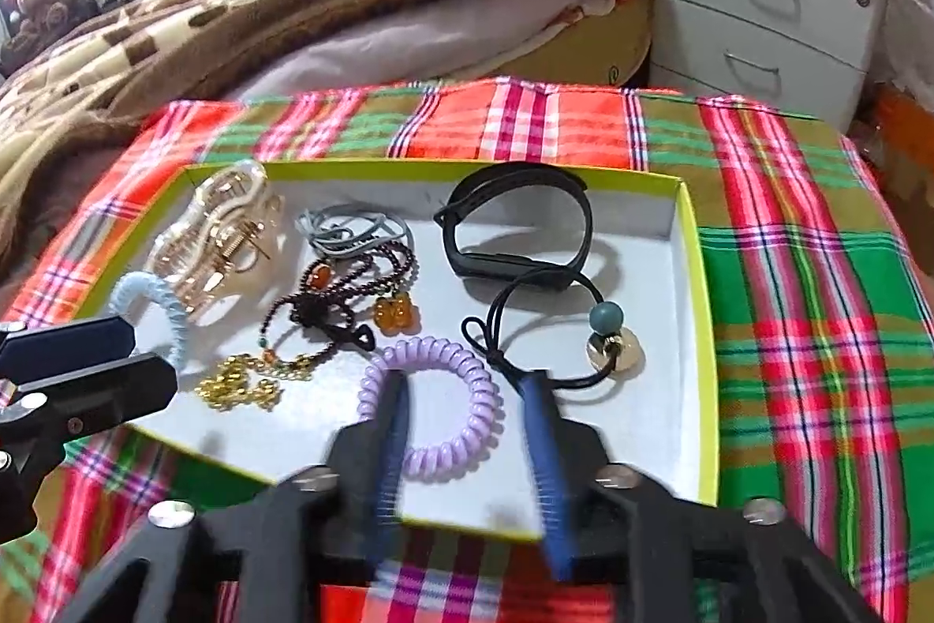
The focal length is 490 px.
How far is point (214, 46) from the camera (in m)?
0.465
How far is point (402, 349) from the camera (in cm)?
18.2
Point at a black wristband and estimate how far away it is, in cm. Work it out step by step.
Location: (503, 177)
Edge pixels: (505, 281), (521, 162)
Size in the image = sqrt((521 - 505)^2 + (281 - 162)^2) = 120 px
Physical size ≈ 5.0 cm
Distance = focal length * physical size / size in the image = 490 * 5.0 / 120 = 20.4 cm
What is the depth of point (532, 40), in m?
0.635
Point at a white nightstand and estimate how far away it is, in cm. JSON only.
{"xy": [766, 13], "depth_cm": 56.3}
